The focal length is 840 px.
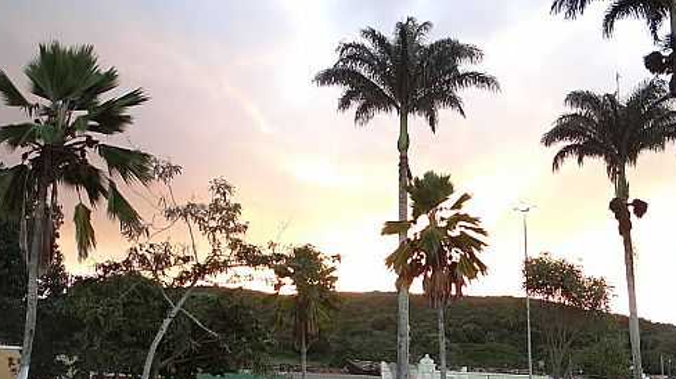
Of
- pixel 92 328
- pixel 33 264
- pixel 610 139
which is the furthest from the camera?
pixel 610 139

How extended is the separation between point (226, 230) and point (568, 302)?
16.0m

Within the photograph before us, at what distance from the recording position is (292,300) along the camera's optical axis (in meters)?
42.7

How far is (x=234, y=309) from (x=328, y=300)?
9.06 metres

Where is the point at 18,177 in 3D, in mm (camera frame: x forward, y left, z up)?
(20017, 7319, 277)

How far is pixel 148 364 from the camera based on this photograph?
22.6 meters

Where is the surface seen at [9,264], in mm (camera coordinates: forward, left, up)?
(36533, 13729, -3156)

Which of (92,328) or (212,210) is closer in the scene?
(212,210)

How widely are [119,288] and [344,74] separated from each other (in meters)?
14.6

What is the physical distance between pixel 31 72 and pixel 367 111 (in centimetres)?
2241

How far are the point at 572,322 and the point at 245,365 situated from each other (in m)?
13.6

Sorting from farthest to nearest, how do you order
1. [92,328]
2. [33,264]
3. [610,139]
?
[610,139], [92,328], [33,264]

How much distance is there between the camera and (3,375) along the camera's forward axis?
47.6 metres

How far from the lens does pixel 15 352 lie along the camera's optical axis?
4769 centimetres

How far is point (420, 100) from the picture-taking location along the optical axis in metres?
39.1

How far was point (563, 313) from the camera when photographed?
33.7m

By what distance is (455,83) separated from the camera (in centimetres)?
3954

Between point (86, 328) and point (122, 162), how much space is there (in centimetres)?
1507

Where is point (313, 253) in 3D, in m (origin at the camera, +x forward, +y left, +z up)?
(32.32, 0.90, -2.46)

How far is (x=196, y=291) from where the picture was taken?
28.2 m

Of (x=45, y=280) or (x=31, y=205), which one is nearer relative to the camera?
(x=31, y=205)

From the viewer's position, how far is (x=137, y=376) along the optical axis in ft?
119
